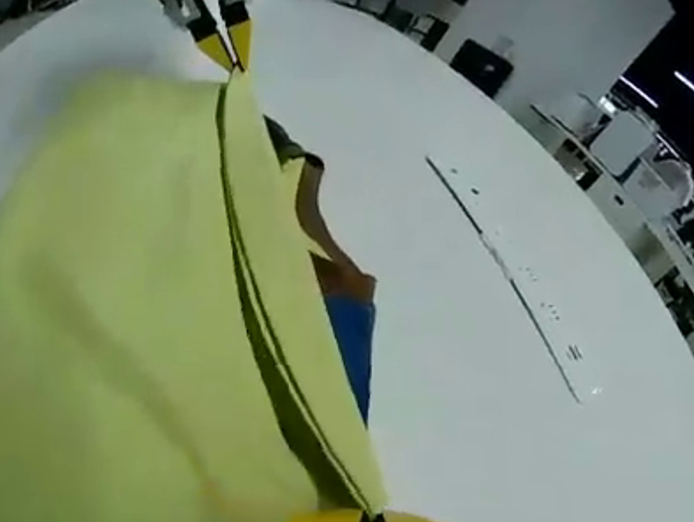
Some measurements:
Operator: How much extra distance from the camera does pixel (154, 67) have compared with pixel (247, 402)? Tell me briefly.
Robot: It's 196 millimetres deeper.
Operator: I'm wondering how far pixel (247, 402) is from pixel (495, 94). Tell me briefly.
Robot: It's about 2742 millimetres.
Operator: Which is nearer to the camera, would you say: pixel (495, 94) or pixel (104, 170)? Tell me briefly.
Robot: Pixel (104, 170) is in front.
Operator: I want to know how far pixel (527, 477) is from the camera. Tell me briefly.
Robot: Looks like 166 millimetres.
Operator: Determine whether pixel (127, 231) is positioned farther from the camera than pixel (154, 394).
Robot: Yes.
